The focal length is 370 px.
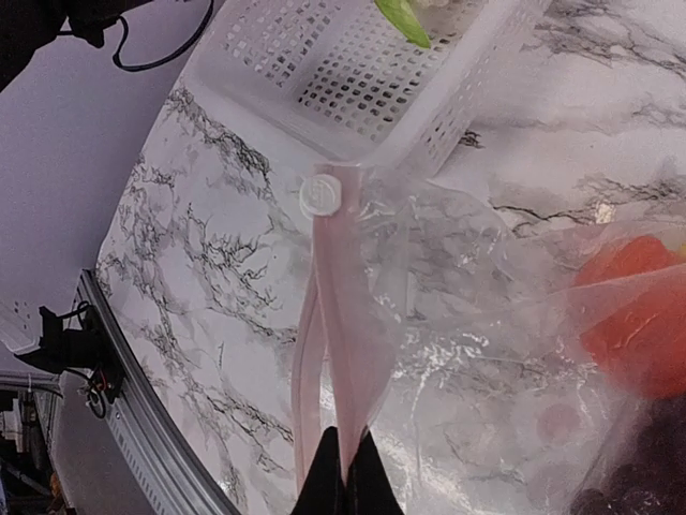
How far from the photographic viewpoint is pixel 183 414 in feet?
1.19

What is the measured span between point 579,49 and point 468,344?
0.23 m

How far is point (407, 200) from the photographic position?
0.795 ft

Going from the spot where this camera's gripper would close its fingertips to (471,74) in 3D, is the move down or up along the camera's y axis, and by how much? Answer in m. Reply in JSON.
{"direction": "up", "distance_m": 0.133}

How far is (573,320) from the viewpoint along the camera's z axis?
0.582 feet

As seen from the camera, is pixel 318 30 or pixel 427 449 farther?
pixel 318 30

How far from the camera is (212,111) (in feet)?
0.81

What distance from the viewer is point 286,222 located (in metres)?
0.33

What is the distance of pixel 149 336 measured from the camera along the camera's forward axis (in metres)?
0.43

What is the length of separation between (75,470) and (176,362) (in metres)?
0.52

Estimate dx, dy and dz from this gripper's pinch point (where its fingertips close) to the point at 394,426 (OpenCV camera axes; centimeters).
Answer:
(3.9, 6.0, 12.8)

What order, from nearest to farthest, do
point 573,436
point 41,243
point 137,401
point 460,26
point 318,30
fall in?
point 573,436 < point 460,26 < point 318,30 < point 137,401 < point 41,243

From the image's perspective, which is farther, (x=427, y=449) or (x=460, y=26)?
(x=460, y=26)

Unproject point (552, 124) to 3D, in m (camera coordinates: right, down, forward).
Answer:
(0.148, -0.088, 0.210)

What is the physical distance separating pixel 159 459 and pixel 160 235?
294 mm

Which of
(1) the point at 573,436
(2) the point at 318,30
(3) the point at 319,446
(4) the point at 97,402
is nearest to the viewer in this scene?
(3) the point at 319,446

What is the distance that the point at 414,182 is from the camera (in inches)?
9.69

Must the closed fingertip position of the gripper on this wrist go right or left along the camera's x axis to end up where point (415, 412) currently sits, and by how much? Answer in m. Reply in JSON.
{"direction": "right", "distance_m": 0.051}

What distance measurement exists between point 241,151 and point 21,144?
46.0cm

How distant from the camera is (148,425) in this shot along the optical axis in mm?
401

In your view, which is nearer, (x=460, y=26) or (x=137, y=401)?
(x=460, y=26)

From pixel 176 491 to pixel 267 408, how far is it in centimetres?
20.4

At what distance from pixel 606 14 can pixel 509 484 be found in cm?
34.2

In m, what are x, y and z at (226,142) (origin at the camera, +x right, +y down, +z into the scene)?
(-0.128, -0.134, 0.413)

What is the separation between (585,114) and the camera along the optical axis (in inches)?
7.73

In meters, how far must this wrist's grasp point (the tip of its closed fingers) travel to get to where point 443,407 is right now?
0.14

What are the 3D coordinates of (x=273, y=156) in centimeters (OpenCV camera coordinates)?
(-3.3, -5.4, 19.4)
